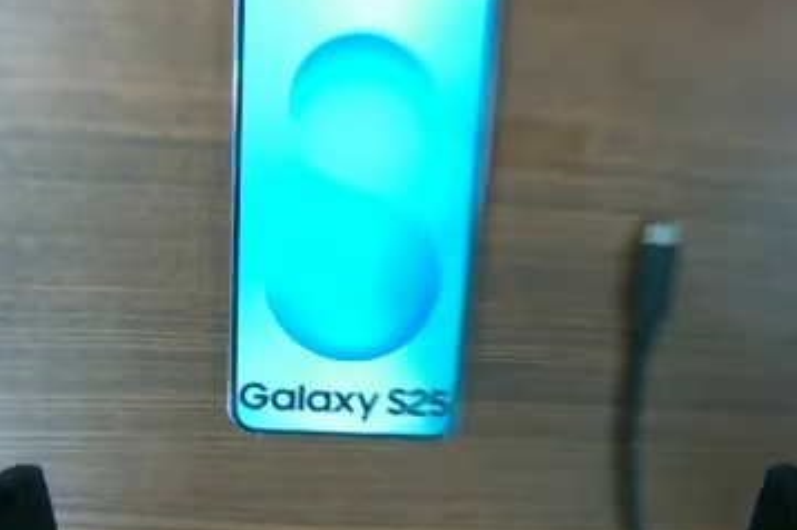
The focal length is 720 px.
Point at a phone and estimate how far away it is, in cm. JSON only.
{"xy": [366, 27], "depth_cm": 19.5}
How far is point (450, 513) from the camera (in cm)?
24.2
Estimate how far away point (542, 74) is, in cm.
21.1
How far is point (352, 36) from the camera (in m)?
0.196
